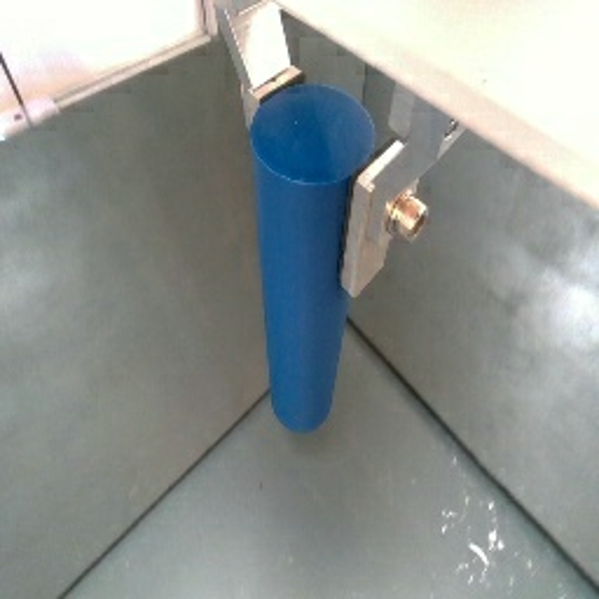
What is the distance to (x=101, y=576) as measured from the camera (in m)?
0.253

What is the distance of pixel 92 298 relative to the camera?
245 millimetres

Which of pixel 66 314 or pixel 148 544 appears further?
pixel 148 544

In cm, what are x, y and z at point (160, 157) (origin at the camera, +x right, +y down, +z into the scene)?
(-9.6, -7.8, 26.4)

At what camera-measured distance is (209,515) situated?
27.3 cm

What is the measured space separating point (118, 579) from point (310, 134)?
0.854ft

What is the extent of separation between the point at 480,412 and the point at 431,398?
3.7 centimetres

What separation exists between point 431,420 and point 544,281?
117 millimetres

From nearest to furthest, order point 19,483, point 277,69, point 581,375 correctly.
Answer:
point 277,69 < point 19,483 < point 581,375

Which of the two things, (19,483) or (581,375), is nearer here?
(19,483)

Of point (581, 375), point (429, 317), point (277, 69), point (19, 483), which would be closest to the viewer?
point (277, 69)

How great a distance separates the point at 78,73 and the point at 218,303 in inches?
22.04

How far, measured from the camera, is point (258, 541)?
264mm

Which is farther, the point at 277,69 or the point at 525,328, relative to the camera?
the point at 525,328

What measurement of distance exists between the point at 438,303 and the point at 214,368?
0.189 metres

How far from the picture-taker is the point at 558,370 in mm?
259

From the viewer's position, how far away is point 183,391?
27.8cm

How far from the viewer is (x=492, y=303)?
285 mm

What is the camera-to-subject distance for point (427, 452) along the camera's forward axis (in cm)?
29.6

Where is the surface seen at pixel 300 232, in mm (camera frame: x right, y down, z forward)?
(3, -19, 132)

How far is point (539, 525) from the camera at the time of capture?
26.3 centimetres

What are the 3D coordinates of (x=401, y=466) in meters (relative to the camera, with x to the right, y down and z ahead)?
(0.087, 0.098, 0.290)

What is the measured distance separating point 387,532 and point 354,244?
0.671 ft
